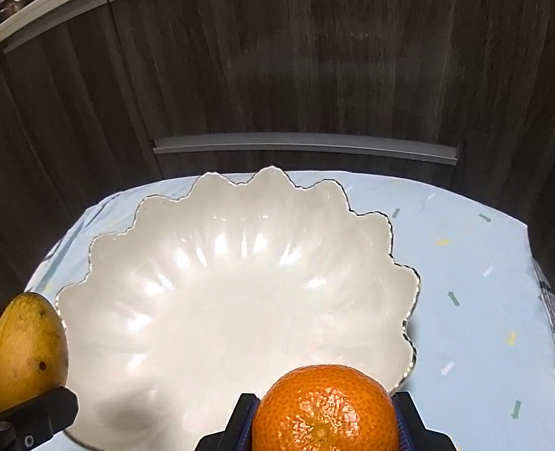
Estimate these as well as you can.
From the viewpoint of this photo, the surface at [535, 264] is 30.2 cm away.
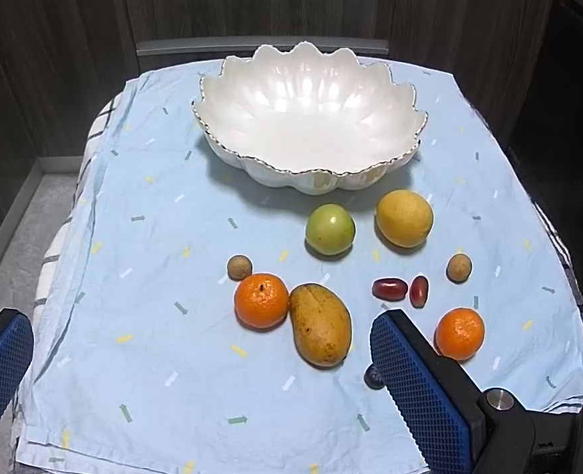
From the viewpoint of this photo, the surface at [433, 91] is 61.1 cm away.
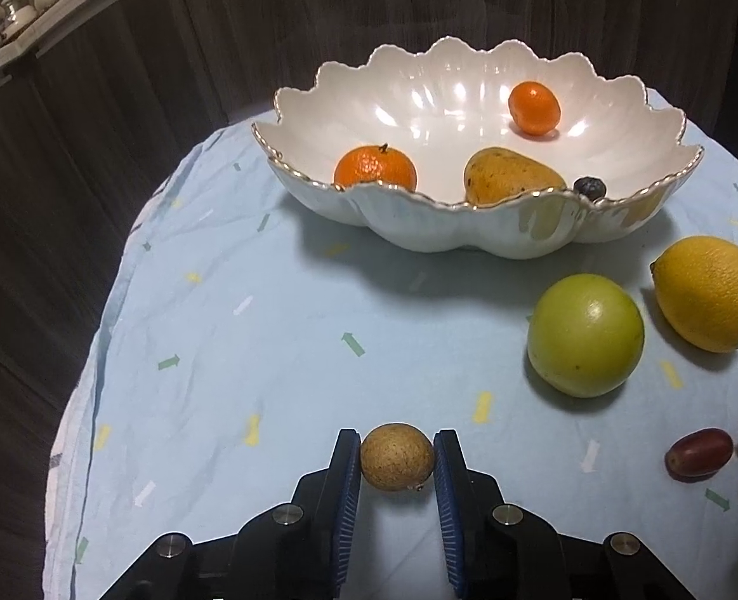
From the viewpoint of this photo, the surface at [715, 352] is 13.8 cm away.
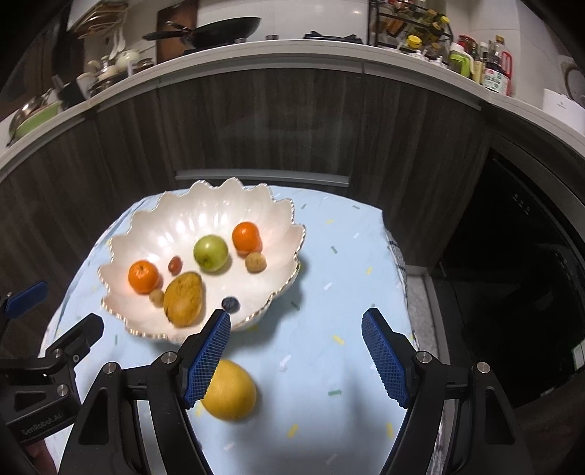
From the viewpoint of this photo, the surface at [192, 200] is 35.3 cm away.
